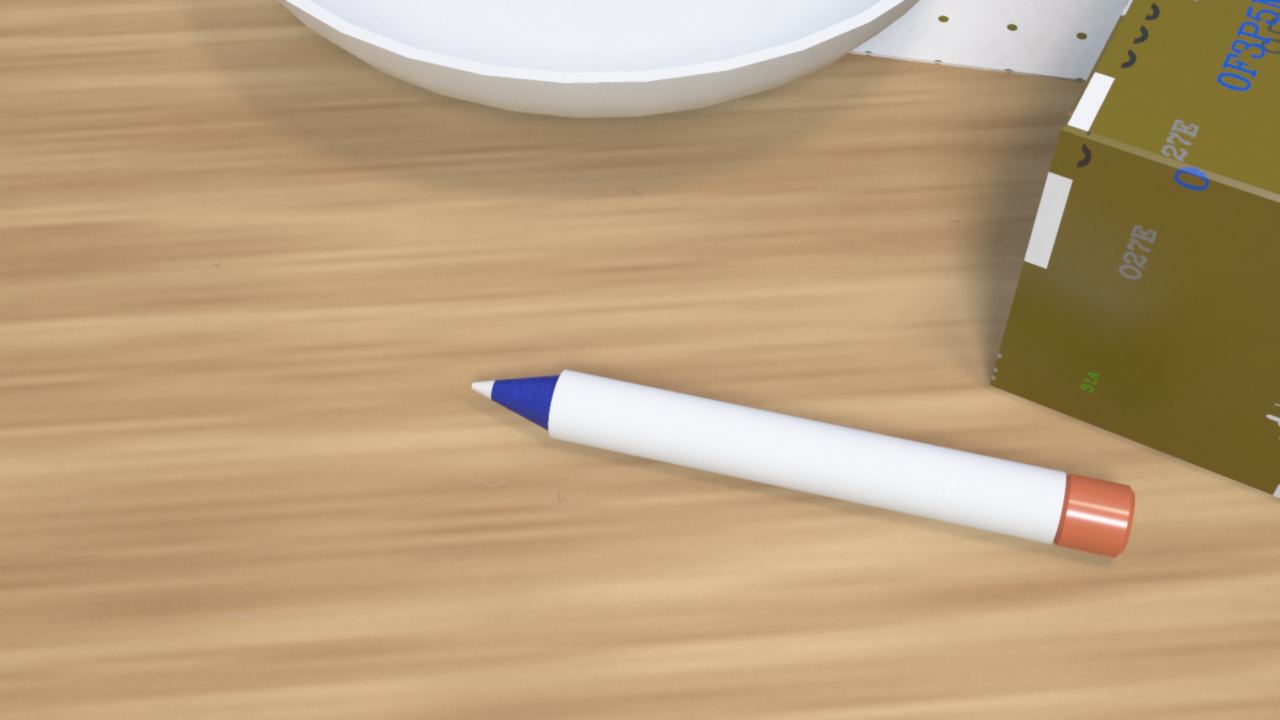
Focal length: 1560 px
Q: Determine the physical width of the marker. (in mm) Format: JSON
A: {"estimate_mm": 13}
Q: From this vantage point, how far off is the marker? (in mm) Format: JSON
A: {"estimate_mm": 289}
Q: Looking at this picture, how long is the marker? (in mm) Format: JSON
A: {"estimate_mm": 126}
